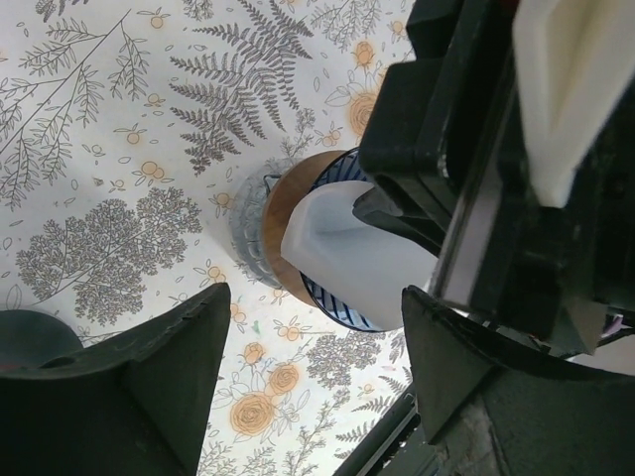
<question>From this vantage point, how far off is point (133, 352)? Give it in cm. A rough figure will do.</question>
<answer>8 cm</answer>
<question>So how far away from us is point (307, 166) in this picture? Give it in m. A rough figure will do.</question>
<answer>0.23 m</answer>
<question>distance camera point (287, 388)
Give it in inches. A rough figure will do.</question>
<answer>14 in</answer>
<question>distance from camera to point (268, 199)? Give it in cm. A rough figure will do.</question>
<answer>23 cm</answer>
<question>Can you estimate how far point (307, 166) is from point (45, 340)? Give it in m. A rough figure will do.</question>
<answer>0.21 m</answer>
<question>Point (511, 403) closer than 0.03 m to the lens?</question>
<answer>no</answer>
